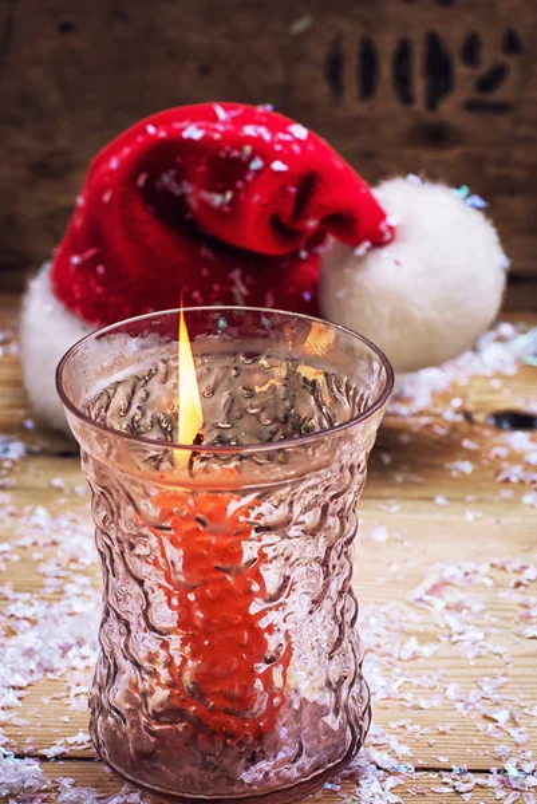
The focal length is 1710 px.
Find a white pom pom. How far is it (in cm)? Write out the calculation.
Location: (419, 278)
Opposite edges: (366, 335), (480, 212)
Span in pixels = √((480 − 366)² + (335 − 212)²) = 168 px
Actual span ≈ 6.7 cm
Distance = focal length × actual span / span in pixels = 1710 × 6.7 / 168 = 68.2 cm
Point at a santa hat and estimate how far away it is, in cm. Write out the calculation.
Location: (202, 232)
Opposite edges: (26, 300), (484, 220)
Span in pixels = √((484 − 26)² + (300 − 220)²) = 465 px
Actual span ≈ 19.0 cm
Distance = focal length × actual span / span in pixels = 1710 × 19.0 / 465 = 69.9 cm
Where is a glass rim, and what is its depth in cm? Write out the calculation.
Location: (243, 446)
Opposite edges: (58, 387), (393, 387)
Span in pixels = 393 − 58 = 335 px
Actual span ≈ 9.2 cm
Distance = focal length × actual span / span in pixels = 1710 × 9.2 / 335 = 47.0 cm
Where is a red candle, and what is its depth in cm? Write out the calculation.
Location: (218, 618)
Opposite edges: (200, 495), (237, 739)
Span in pixels = √((237 − 200)² + (739 − 495)²) = 247 px
Actual span ≈ 6.8 cm
Distance = focal length × actual span / span in pixels = 1710 × 6.8 / 247 = 47.1 cm
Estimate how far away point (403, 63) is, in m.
0.88
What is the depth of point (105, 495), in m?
0.47
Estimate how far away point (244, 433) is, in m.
0.54
